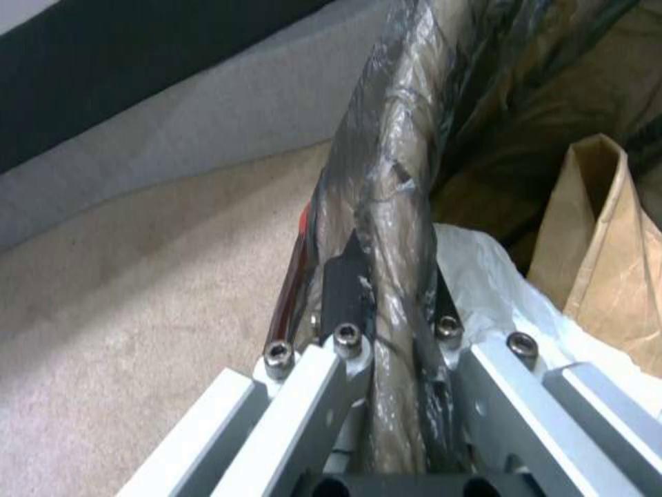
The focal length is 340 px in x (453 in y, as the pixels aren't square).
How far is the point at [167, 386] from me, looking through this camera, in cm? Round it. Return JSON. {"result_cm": 52}
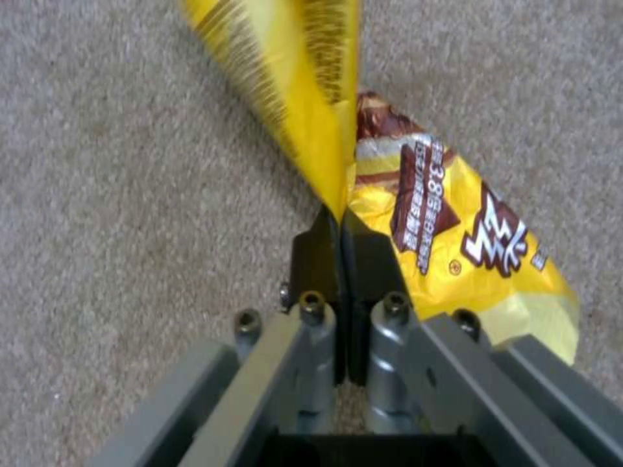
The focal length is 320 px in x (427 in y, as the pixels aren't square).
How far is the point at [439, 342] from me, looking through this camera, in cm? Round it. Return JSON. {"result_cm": 8}
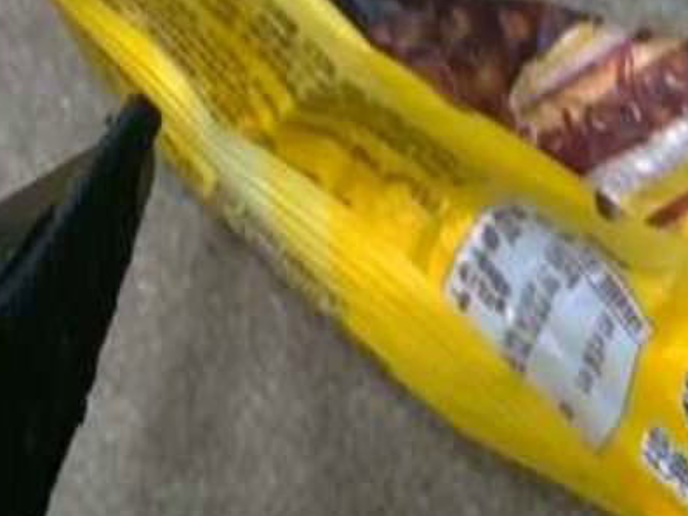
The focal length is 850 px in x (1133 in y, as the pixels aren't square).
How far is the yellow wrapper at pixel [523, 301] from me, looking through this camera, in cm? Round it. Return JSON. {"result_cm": 14}
